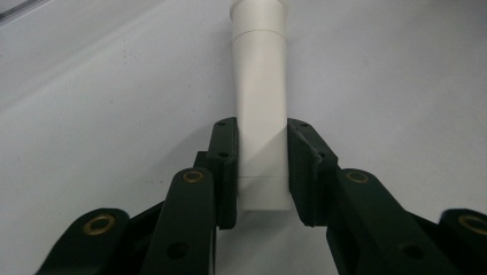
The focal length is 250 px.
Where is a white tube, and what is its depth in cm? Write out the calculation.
Pixel: (261, 115)
Edge pixels: (236, 106), (284, 104)
Apparent size = √((284 - 236)² + (106 - 104)²) = 48 px
Physical size ≈ 1.7 cm
Distance from the camera = focal length · physical size / apparent size = 250 · 1.7 / 48 = 8.9 cm
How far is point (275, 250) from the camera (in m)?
0.11
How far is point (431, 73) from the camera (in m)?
0.14
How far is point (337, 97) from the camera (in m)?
0.13
